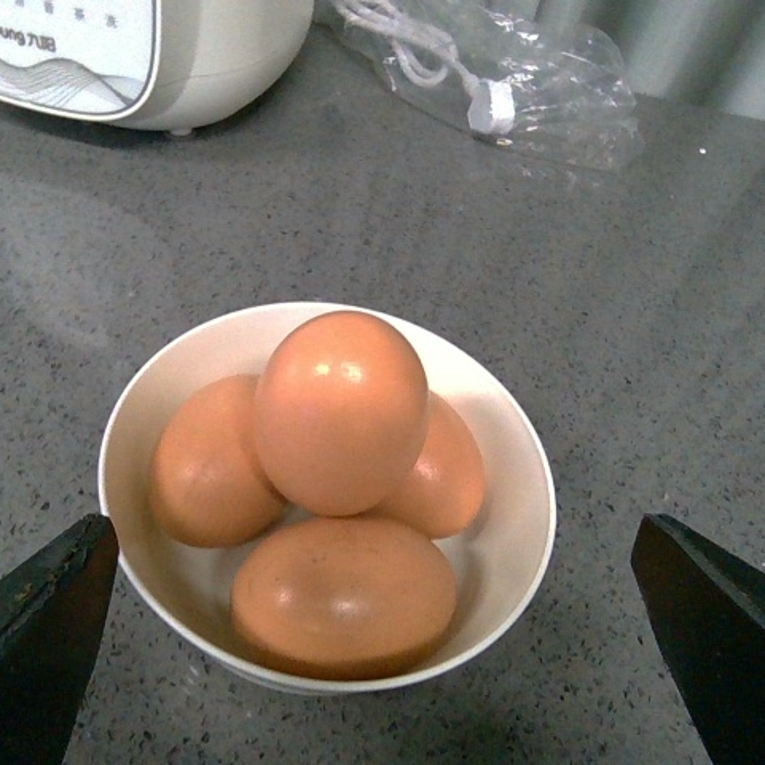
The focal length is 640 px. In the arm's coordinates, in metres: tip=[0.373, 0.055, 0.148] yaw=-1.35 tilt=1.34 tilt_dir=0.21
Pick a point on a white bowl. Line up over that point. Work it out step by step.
White bowl: at (498, 557)
Going straight down, the gripper lands at: (328, 667)
Offset right in the image ≈ 0.046 m
Offset up in the image ≈ 0.036 m
Image right, in the arm's axes = (cos(yaw), sin(yaw)) = (cos(-1.35), sin(-1.35)) = (0.219, -0.976)
Image up, in the arm's axes = (-sin(yaw), cos(yaw)) = (0.976, 0.219)
Move = offset right × image right + offset up × image up = 0.046 × (0.219, -0.976) + 0.036 × (0.976, 0.219) = (0.045, -0.037) m
New position = tip + move = (0.373, 0.055) + (0.045, -0.037) = (0.418, 0.018) m
Length of the move = √(0.045² + (-0.037)²) = 0.058 m
Lined up already (within 0.02 m)? 0.058 ≥ 0.02, so no
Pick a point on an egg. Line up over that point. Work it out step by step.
Egg: at (338, 598)
Going straight down, the gripper lands at: (328, 667)
Offset right in the image ≈ 0.001 m
Offset up in the image ≈ 0.013 m
Image right, in the arm's axes = (cos(yaw), sin(yaw)) = (cos(-1.35), sin(-1.35)) = (0.219, -0.976)
Image up, in the arm's axes = (-sin(yaw), cos(yaw)) = (0.976, 0.219)
Move = offset right × image right + offset up × image up = 0.001 × (0.219, -0.976) + 0.013 × (0.976, 0.219) = (0.013, 0.002) m
New position = tip + move = (0.373, 0.055) + (0.013, 0.002) = (0.386, 0.057) m
Length of the move = √(0.013² + 0.002²) = 0.013 m
Lined up already (within 0.02 m)? 0.013 < 0.02, so yes
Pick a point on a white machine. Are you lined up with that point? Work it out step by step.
White machine: at (147, 64)
Going straight down, the gripper lands at: (328, 667)
Offset right in the image ≈ -0.086 m
Offset up in the image ≈ 0.251 m
Image right, in the arm's axes = (cos(yaw), sin(yaw)) = (cos(-1.35), sin(-1.35)) = (0.219, -0.976)
Image up, in the arm's axes = (-sin(yaw), cos(yaw)) = (0.976, 0.219)
Move = offset right × image right + offset up × image up = -0.086 × (0.219, -0.976) + 0.251 × (0.976, 0.219) = (0.226, 0.139) m
New position = tip + move = (0.373, 0.055) + (0.226, 0.139) = (0.599, 0.194) m
Length of the move = √(0.226² + 0.139²) = 0.265 m
Lined up (within 0.02 m)? 0.265 ≥ 0.02, so no
